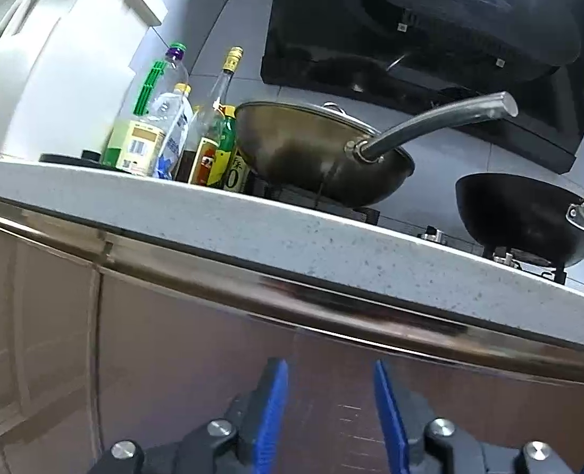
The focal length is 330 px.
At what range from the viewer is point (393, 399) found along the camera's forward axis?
0.09 meters

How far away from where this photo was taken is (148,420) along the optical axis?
248mm

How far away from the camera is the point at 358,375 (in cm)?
22.5

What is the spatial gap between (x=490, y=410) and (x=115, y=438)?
0.36m

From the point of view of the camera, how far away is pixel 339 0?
2.023 ft

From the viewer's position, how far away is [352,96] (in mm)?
791

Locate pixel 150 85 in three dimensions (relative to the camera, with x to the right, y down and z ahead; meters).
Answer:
(-0.241, -0.259, 0.470)

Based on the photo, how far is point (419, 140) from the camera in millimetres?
782

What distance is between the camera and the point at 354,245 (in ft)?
0.73

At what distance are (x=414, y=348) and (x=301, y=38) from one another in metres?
0.76

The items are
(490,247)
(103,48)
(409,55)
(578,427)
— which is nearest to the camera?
(578,427)

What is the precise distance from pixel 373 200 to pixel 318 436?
0.40 metres

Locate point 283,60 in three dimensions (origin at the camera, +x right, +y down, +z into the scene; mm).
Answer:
(-33, -456, 753)

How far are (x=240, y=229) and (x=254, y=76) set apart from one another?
0.77 m

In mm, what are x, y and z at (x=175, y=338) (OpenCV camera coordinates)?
(-97, 79, 245)

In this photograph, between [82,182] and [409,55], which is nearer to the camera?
[82,182]

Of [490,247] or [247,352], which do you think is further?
[490,247]

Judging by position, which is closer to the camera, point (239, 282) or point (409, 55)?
point (239, 282)

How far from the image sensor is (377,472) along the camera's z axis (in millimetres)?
220

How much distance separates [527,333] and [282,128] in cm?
40.4

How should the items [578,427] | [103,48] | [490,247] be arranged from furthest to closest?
[490,247], [103,48], [578,427]

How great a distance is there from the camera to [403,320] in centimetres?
22.1

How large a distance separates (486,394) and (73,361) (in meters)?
0.39
